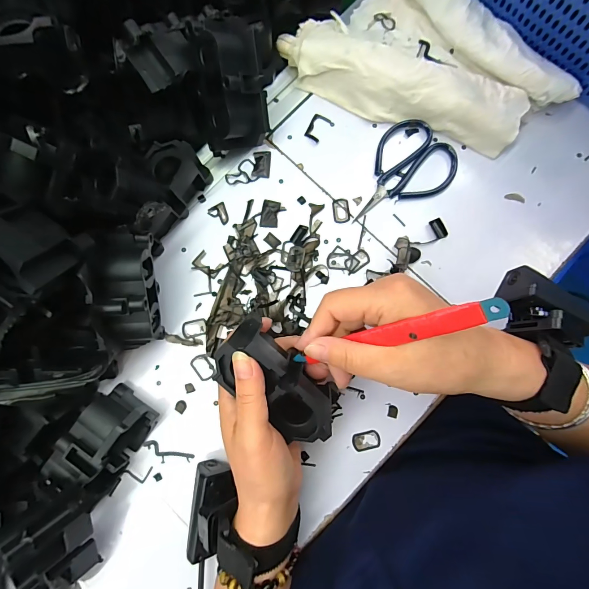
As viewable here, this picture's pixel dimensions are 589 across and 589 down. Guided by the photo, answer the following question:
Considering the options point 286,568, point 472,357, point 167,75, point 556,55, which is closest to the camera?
point 472,357

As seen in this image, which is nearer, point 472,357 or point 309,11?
point 472,357

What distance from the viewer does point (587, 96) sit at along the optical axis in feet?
1.040

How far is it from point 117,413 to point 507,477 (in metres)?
0.299

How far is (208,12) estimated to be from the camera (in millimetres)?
302

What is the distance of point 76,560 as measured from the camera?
0.261 m

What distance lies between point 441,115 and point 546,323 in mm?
215

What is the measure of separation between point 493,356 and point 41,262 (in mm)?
284

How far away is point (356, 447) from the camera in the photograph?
302mm

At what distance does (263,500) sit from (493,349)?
0.181m

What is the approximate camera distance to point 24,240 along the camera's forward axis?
193 millimetres

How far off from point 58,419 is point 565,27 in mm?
546

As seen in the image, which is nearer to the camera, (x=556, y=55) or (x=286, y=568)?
(x=286, y=568)

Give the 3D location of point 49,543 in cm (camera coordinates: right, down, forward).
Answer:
(-17.4, 17.7, 23.3)

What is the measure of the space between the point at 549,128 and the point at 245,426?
0.400m

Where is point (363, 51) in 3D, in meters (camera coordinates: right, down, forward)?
(0.065, -0.228, 0.309)

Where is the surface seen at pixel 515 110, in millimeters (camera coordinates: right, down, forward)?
(208, -173, 309)

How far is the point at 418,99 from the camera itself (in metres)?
0.313

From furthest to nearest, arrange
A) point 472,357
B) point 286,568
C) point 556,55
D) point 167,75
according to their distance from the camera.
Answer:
point 556,55 → point 167,75 → point 286,568 → point 472,357

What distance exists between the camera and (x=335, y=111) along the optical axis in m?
0.340

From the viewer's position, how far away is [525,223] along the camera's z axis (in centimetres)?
32.2

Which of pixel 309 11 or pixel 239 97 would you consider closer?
pixel 239 97

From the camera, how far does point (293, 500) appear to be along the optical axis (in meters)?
0.246
